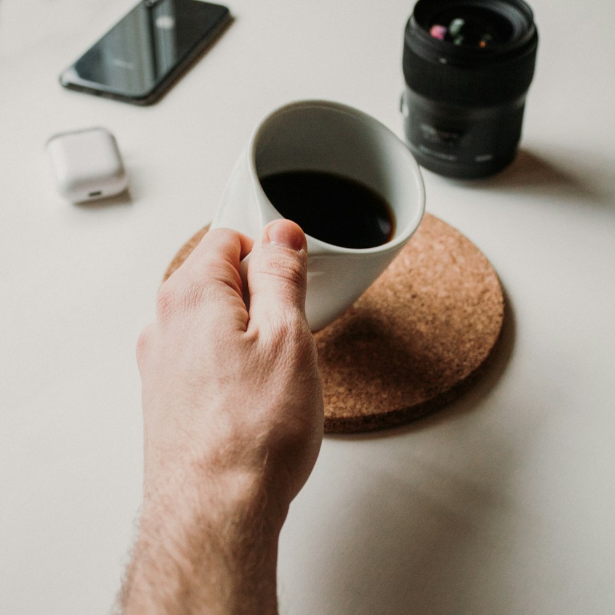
[request] In terms of distance from the camera, does the white earbud case exceed the mug rim?
A) Yes
B) No
[reply] A
[request] the depth at the black coffee?
A) 23.0 centimeters
B) 85.1 centimeters
C) 35.6 centimeters
D) 55.0 centimeters
[reply] D
[request] How far away from the viewer does the lens glass element sit?
A) 131.7 centimeters
B) 602.9 centimeters
C) 281.8 centimeters
D) 61.6 centimeters
[reply] D
[request] From where this photo was taken, how far away is the white ceramic mug?
A) 31.5 centimeters
B) 55.5 centimeters
[reply] B
[request] Work out how far the round cork coaster located at (408, 332) is from the camera's viewpoint.
A) 172.5 centimeters
B) 99.0 centimeters
C) 56.8 centimeters
D) 300.6 centimeters
[reply] C
[request] depth of the point at (261, 291)
A) 26.2 centimeters
B) 47.8 centimeters
[reply] B
[request] Any idea how far the lens glass element located at (471, 27) is from the round cork coaster located at (408, 332)?
A) 2.4 centimeters
B) 9.3 centimeters
C) 18.2 centimeters
D) 4.7 centimeters
[reply] C
[request] Which is the closer of the two, the point at (495, 128) or the point at (382, 254)?
A) the point at (382, 254)
B) the point at (495, 128)
[reply] A
